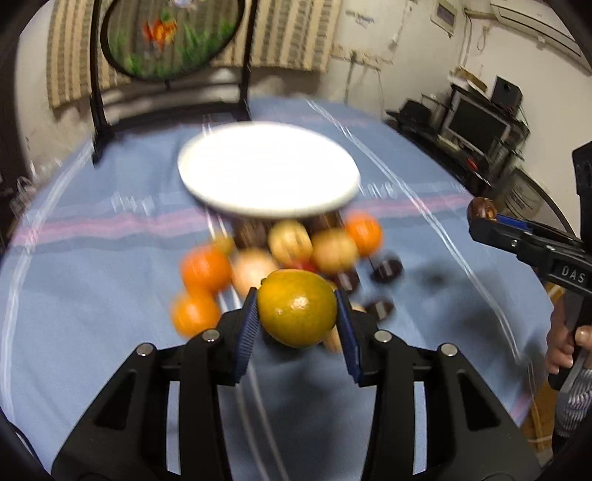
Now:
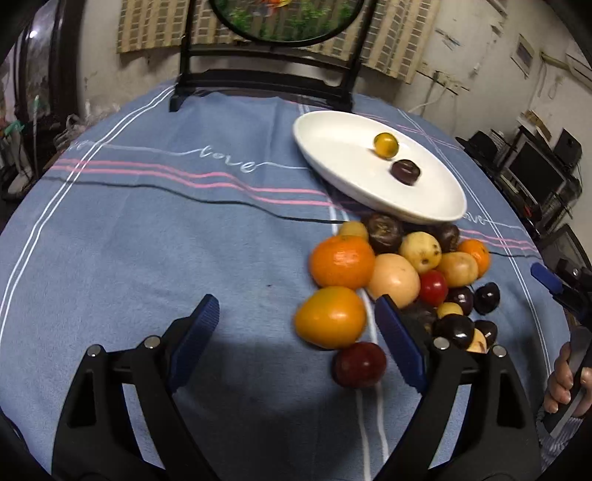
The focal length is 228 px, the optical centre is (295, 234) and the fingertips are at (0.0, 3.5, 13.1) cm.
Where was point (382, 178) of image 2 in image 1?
[265, 182]
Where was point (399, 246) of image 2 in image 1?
[267, 245]
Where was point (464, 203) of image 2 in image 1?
[357, 183]
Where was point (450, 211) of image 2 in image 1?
[338, 195]
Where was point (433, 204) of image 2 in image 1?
[315, 194]
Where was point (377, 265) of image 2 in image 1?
[237, 267]
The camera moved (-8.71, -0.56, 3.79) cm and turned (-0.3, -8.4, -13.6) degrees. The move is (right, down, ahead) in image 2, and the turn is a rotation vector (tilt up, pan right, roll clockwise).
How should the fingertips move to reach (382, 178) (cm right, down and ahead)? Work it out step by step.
Match in image 1: (265, 182)
Lens distortion: too large to triangulate
Depth ≈ 27.4 cm
Right of the camera ≈ 11.3 cm
Down from the camera ≈ -7.3 cm
From the fingertips = (right, down, depth) − fingertips = (11.3, -7.3, 27.4) − (0.0, 3.5, 13.1) = (11.3, -10.8, 14.3) cm
If I closed now, would that point be between the fingertips? no
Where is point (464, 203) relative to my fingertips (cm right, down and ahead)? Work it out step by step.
Match in image 1: (357, 183)
Lens distortion: too large to triangulate
Depth ≈ 23.8 cm
Right of the camera ≈ 22.2 cm
Down from the camera ≈ -4.1 cm
From the fingertips = (right, down, depth) − fingertips = (22.2, -4.1, 23.8) − (0.0, 3.5, 13.1) = (22.2, -7.6, 10.7) cm
If I closed now, would that point be between the fingertips? no
